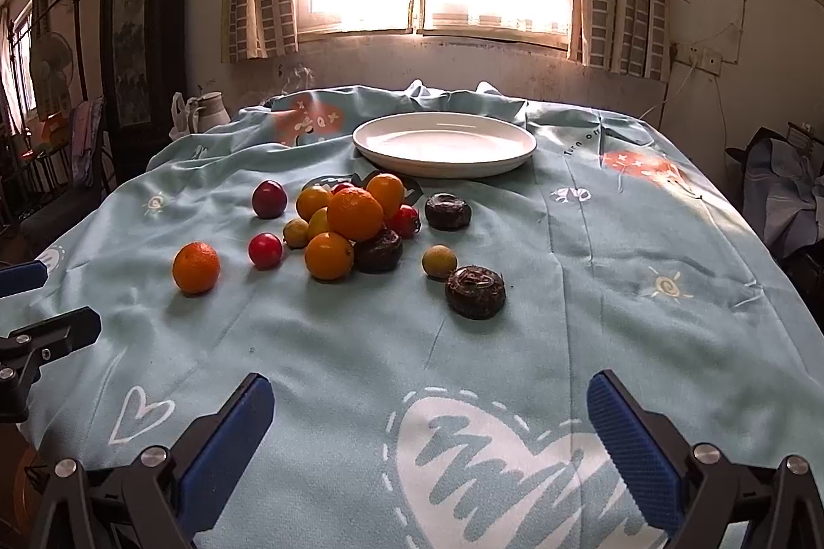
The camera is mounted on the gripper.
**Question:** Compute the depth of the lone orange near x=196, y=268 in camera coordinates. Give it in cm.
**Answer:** 26.3 cm

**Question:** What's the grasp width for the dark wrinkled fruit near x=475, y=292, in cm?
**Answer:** 4.4 cm

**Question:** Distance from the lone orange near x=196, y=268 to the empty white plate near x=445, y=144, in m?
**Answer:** 0.394 m

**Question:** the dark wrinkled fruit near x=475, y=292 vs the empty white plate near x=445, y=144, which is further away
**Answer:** the empty white plate

